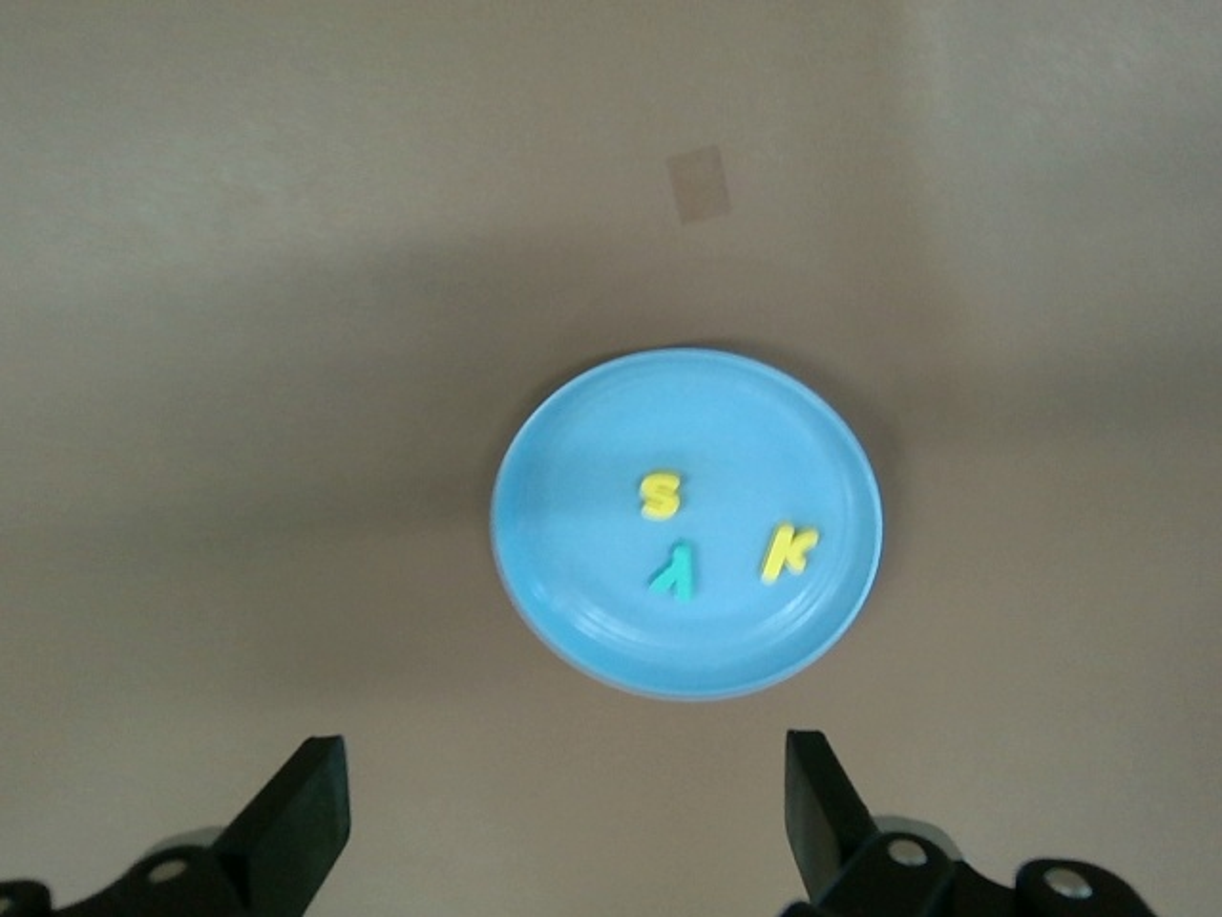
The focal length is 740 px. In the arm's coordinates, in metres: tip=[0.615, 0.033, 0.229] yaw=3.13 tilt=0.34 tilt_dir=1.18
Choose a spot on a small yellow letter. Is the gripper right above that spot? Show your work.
Small yellow letter: at (659, 488)
Spot straight below the gripper: (654, 414)
Error right in the image ≈ 0.003 m
Error up in the image ≈ -0.039 m
Image right, in the arm's axes = (cos(yaw), sin(yaw)) = (cos(3.13), sin(3.13)) = (-1.000, 0.012)
Image up, in the arm's axes = (-sin(yaw), cos(yaw)) = (-0.012, -1.000)
Move = error right · image right + error up · image up = 0.003 · (-1.000, 0.012) + (-0.039) · (-0.012, -1.000) = (-0.003, 0.039) m
Target = tip + move = (0.615, 0.033) + (-0.003, 0.039) = (0.612, 0.072) m
Length of the move = √((-0.003)² + 0.039²) = 0.039 m
Lined up (within 0.02 m)? 0.039 ≥ 0.02, so no
